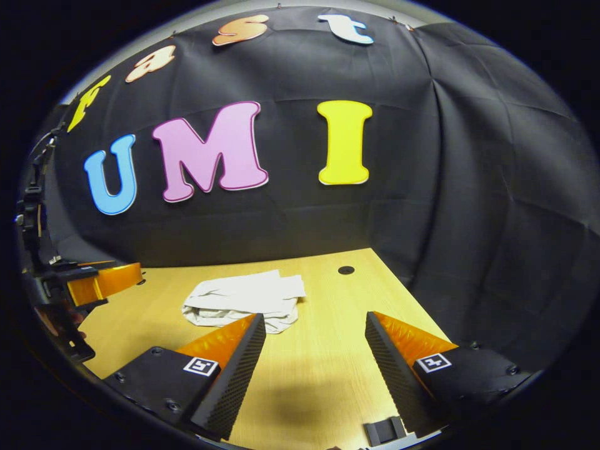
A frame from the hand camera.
[request] Estimate depth: the spot at (268, 199). Tell me briefly.
[reply] Approximately 63.4 cm.
[request] Estimate depth: the spot at (382, 294). Tell me briefly.
[reply] Approximately 49.0 cm.
[request] Estimate depth: the spot at (236, 259). Tell me briefly.
[reply] Approximately 74.1 cm.
[request] Estimate depth: the spot at (311, 220). Tell me briefly.
[reply] Approximately 68.1 cm.
[request] Estimate depth: the spot at (292, 281). Tell me briefly.
[reply] Approximately 53.8 cm.
